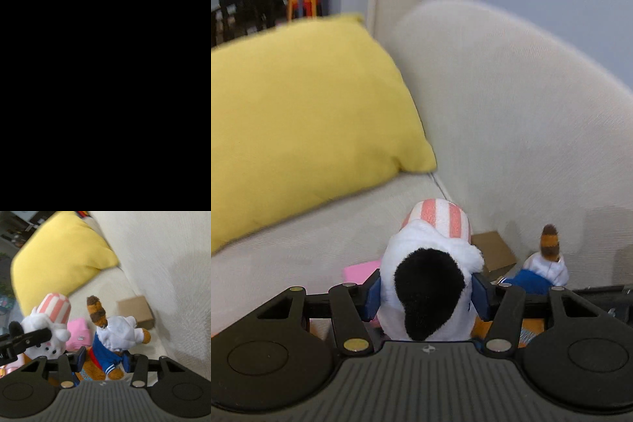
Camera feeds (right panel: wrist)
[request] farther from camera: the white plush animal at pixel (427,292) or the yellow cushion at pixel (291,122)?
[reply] The yellow cushion, it's more distant.
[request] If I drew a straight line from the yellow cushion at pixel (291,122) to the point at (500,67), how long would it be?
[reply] That's roughly 29.6 cm.
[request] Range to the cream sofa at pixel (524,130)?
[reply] About 27.3 cm.
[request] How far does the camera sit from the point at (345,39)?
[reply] Somewhere near 32.3 cm.
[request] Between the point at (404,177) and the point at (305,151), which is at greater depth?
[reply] The point at (404,177), it's more distant.
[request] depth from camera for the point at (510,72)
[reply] The point at (510,72) sits about 26.2 cm away.
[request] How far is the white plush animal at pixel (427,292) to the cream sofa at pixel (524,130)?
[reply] I get 24.5 cm.
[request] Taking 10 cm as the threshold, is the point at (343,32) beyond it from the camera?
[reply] Yes.
